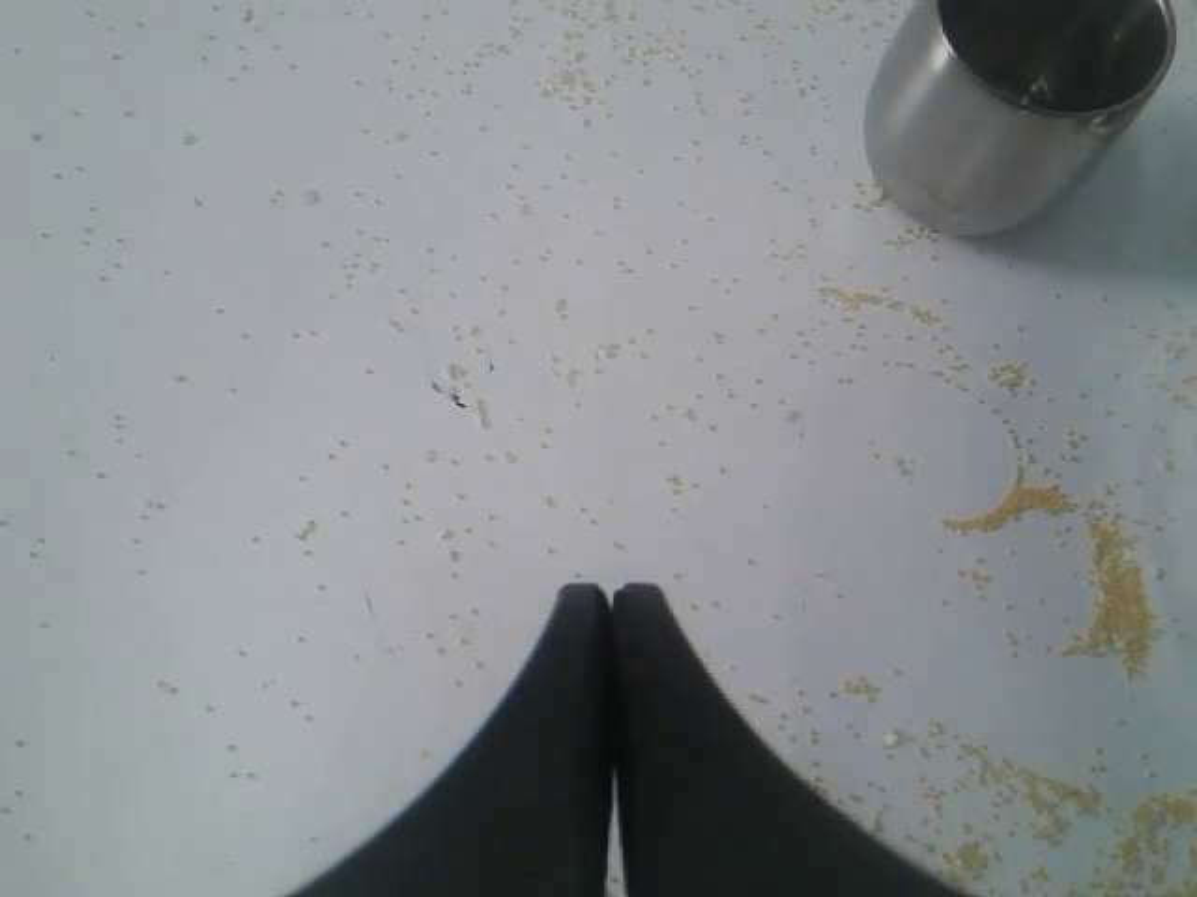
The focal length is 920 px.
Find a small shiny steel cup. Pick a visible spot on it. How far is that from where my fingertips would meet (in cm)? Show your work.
Where the fingertips would meet: at (609, 653), depth ~ 12.0 cm
Small shiny steel cup: at (999, 98), depth ~ 24.9 cm
Ahead = object depth - fingertip depth = 24.9 - 12.0 = 12.9 cm
Right of the fingertips ~ 10.6 cm
Down from the fingertips ~ -11.5 cm
Straight-line distance = sqrt(ahead**2 + right**2 + down**2) = sqrt(12.9**2 + 10.6**2 + (-11.5)**2) = 20.3 cm
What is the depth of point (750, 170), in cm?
32.2
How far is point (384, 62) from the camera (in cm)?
33.4
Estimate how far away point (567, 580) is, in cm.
27.7
